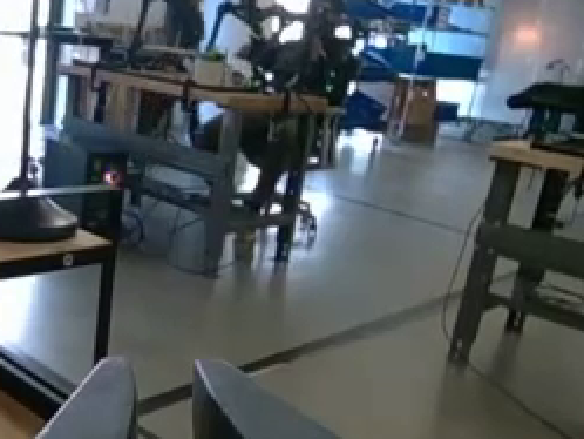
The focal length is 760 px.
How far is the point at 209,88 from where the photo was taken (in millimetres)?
3547

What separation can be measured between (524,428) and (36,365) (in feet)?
7.81

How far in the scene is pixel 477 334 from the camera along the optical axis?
3434mm

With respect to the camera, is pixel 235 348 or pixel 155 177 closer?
pixel 235 348

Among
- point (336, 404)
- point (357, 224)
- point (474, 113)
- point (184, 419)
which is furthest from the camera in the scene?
point (474, 113)

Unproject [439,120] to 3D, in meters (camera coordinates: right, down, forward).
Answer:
(0.921, -0.635, 5.420)

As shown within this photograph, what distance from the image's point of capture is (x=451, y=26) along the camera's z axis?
17.609ft

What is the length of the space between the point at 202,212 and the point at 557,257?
157.6 centimetres

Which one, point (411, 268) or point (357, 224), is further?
point (357, 224)

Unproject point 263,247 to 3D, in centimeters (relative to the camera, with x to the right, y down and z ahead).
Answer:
(-16.3, 15.2, 417.2)

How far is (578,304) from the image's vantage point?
3142 millimetres

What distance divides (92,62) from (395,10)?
2.16 m

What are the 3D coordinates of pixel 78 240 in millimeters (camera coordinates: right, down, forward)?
(-120, 11, 420)

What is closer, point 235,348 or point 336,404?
point 336,404

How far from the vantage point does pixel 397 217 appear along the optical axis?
5.34 meters

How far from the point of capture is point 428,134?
5.45 m

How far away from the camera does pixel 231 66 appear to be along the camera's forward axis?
3.81 meters

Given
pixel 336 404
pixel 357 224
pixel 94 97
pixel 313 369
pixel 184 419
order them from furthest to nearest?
pixel 357 224
pixel 94 97
pixel 313 369
pixel 336 404
pixel 184 419

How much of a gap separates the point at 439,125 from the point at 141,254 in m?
2.49

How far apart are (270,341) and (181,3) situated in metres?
2.23

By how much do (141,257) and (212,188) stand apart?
1.673 ft

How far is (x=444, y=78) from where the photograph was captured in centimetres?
539.2

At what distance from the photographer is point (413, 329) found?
134.12 inches
